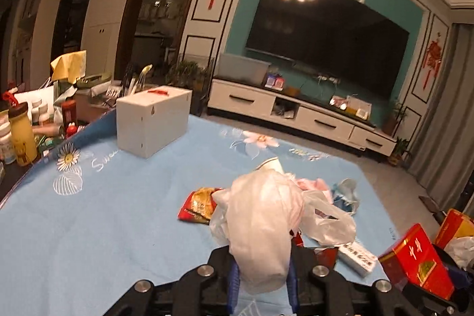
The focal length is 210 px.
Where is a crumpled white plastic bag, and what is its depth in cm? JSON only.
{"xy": [262, 223], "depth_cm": 8.7}
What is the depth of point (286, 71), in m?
1.910
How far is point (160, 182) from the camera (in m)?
0.346
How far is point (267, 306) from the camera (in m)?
0.216
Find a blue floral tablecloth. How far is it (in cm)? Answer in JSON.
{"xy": [101, 220], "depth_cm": 23.8}
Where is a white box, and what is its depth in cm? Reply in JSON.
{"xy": [152, 122], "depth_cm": 37.0}
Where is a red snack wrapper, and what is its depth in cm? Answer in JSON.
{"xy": [198, 205], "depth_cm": 30.2}
